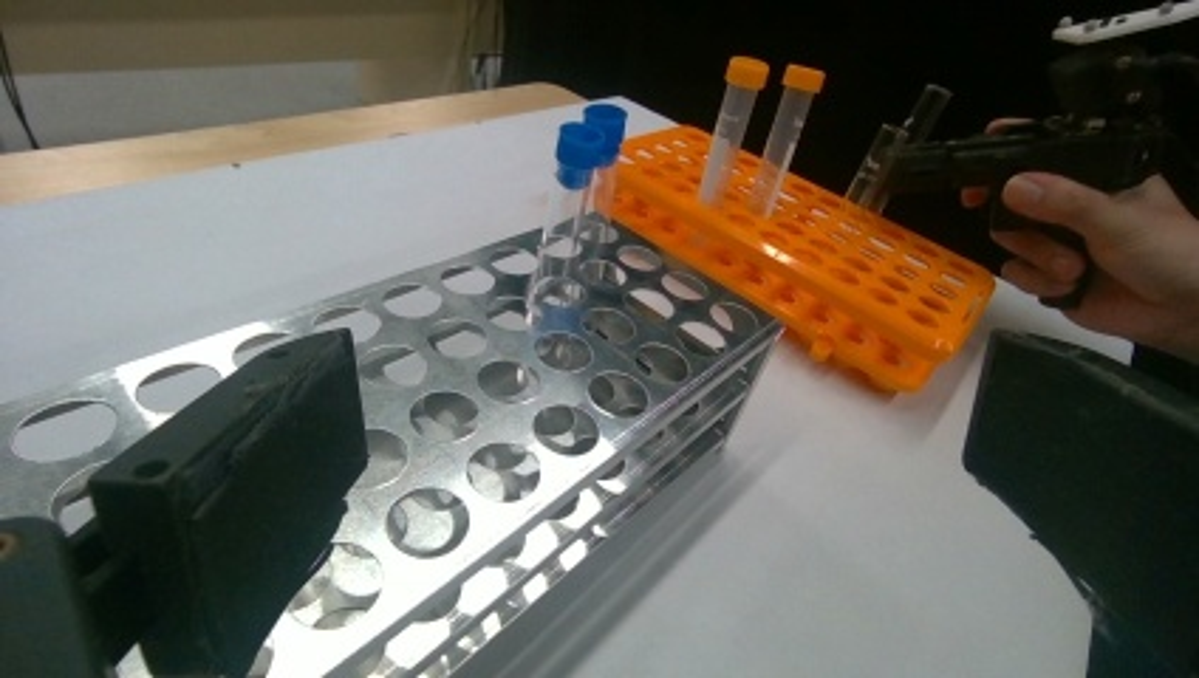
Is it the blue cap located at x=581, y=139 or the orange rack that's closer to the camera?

The blue cap

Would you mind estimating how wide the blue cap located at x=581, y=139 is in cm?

~1.6 centimeters

